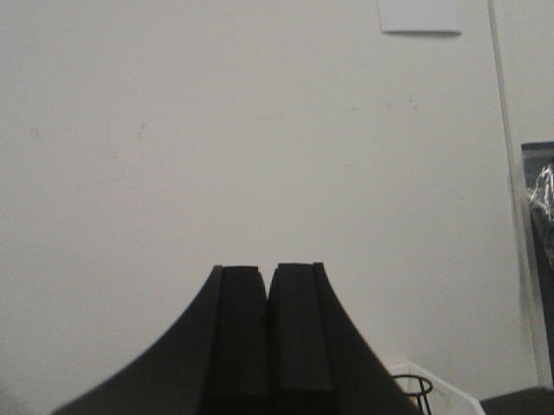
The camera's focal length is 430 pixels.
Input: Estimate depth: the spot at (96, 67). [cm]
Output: About 76.9 centimeters from the camera.
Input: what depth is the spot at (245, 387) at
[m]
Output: That's 0.074 meters.
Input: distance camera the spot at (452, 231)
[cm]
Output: About 92.7 centimeters.
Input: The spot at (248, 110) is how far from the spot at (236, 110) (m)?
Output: I'd say 0.022 meters.
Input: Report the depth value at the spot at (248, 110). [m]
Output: About 0.832 meters from the camera.
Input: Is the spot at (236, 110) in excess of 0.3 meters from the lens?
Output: Yes.
